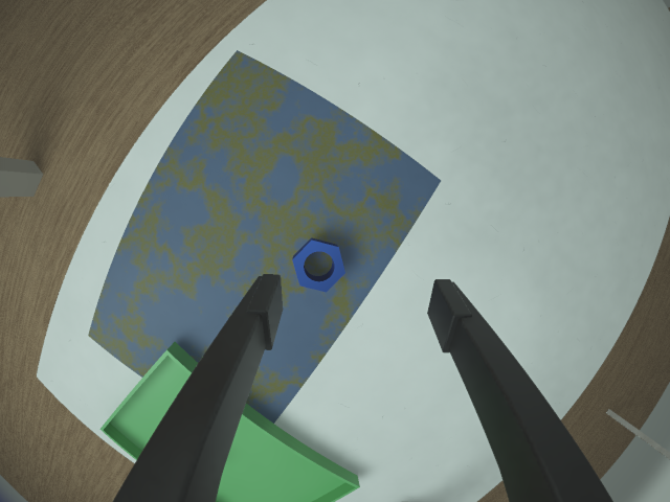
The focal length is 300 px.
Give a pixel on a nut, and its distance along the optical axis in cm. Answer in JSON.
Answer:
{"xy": [326, 278], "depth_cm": 24.6}

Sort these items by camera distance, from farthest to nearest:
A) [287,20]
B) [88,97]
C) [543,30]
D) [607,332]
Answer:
[88,97] > [607,332] > [543,30] > [287,20]

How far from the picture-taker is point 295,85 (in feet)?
0.78

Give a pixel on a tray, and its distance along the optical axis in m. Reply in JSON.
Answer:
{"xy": [250, 450], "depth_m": 0.279}

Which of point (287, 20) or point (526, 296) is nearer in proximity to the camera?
point (287, 20)

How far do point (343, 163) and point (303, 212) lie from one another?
5.5 cm

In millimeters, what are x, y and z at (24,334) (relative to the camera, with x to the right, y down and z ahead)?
(-1786, 479, 1012)

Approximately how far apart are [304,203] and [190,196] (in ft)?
0.34

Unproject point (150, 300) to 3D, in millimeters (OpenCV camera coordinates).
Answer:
(-178, 48, 249)

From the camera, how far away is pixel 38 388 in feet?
3.47

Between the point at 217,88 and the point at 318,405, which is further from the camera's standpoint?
the point at 318,405

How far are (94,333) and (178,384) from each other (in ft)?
0.37

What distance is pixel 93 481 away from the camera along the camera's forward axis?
118.1 centimetres

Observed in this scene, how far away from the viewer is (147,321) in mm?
251

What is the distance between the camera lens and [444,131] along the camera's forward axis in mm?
255

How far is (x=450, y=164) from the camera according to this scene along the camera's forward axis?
0.26 m

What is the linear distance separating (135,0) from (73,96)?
55.8cm

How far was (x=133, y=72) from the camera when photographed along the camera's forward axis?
3.055 ft

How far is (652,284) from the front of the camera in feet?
4.65
